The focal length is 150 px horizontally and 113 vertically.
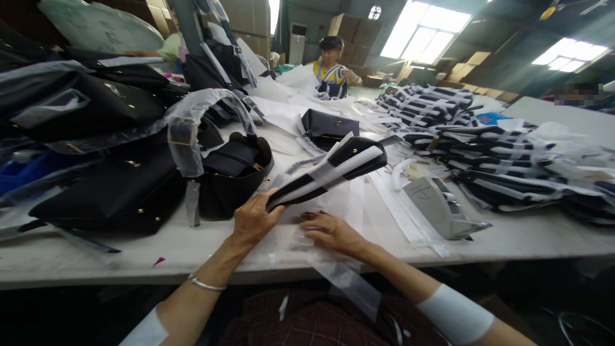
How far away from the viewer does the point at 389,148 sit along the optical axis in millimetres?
746

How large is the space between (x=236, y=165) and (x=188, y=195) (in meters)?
0.12

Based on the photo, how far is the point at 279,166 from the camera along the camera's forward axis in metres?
0.53

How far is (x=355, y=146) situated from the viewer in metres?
0.28

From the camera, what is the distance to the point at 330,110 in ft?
2.87

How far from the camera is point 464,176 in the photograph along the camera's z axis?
59.7cm

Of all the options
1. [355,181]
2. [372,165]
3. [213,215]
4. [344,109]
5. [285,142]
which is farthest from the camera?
[344,109]

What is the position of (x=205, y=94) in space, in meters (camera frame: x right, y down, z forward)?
(-0.152, -0.155, 0.211)

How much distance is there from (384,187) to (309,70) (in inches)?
37.29

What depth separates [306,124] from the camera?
0.61 meters

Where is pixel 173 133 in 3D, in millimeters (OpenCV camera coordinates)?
(-176, -69, 188)

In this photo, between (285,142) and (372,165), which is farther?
(285,142)

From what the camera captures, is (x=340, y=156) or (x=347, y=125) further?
(x=347, y=125)

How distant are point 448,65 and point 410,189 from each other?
960.2cm

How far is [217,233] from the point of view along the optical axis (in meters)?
0.34

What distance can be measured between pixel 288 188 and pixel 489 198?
71.0 centimetres

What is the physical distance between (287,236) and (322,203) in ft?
0.49

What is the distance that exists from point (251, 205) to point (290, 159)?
32.8 cm

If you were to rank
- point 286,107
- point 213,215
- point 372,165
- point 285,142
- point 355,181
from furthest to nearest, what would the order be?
point 286,107 > point 285,142 > point 355,181 > point 213,215 > point 372,165

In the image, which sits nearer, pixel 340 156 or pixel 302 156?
pixel 340 156

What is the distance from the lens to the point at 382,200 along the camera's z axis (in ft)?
1.60

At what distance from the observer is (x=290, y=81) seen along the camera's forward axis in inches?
32.85

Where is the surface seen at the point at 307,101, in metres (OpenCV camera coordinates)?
(-0.001, -0.556, 0.844)
